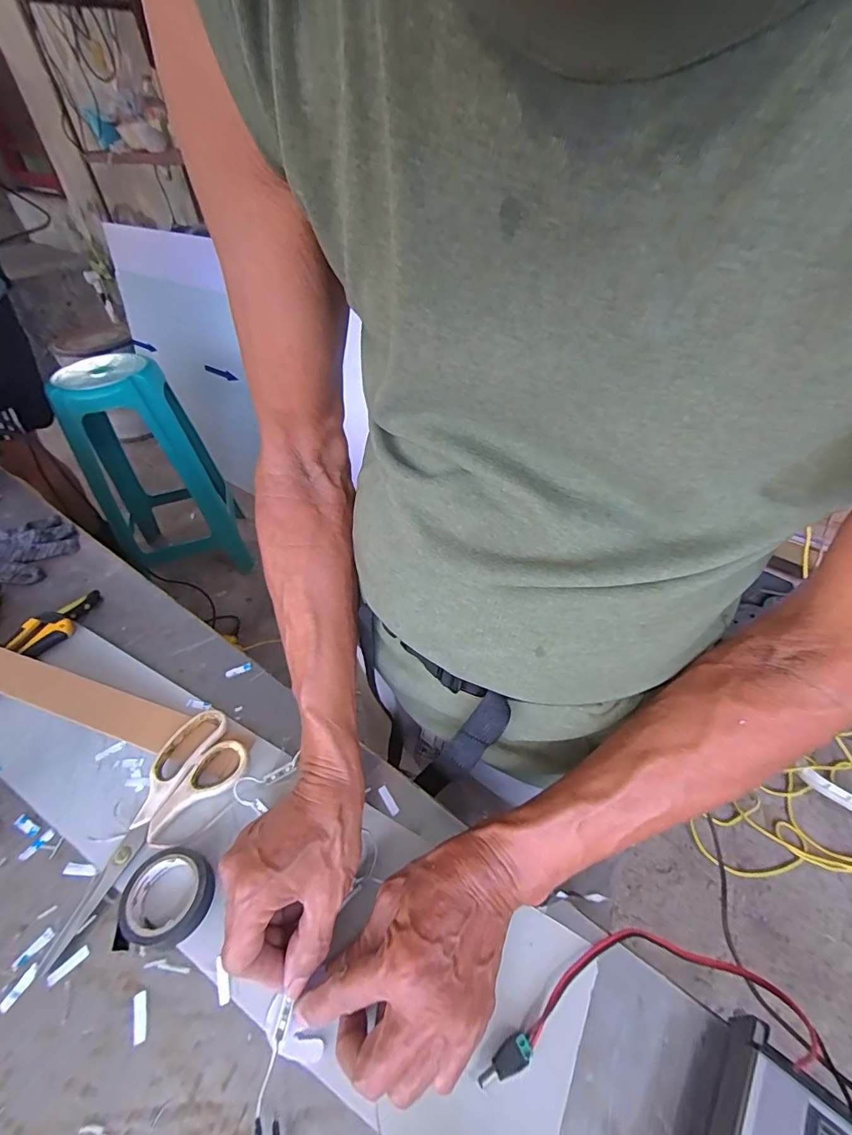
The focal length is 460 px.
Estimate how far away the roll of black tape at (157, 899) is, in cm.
32.7
